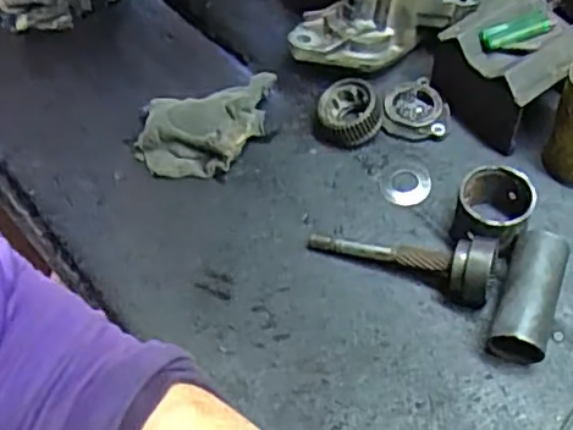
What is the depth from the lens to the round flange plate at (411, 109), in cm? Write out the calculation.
Edges: (382, 109), (447, 109)
Actual size across the line of sight ≈ 6.8 cm
Size in the image = 447 - 382 = 65 px
Focal length ≈ 710 px
Depth = focal length × actual size / size in the image = 710 × 6.8 / 65 = 74.3 cm
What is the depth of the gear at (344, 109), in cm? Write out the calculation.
Edges: (349, 77), (349, 149)
Actual size across the line of sight ≈ 7.4 cm
Size in the image = 149 - 77 = 72 px
Depth = focal length × actual size / size in the image = 710 × 7.4 / 72 = 73.0 cm
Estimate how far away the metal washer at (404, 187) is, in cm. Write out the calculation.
Edges: (382, 187), (432, 187)
Actual size across the line of sight ≈ 5.0 cm
Size in the image = 432 - 382 = 50 px
Depth = focal length × actual size / size in the image = 710 × 5.0 / 50 = 71.0 cm
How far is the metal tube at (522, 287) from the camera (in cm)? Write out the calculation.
Edges: (549, 231), (511, 362)
Actual size across the line of sight ≈ 11.7 cm
Size in the image = √((549 - 511)² + (362 - 231)²) = 136 px
Depth = focal length × actual size / size in the image = 710 × 11.7 / 136 = 61.1 cm
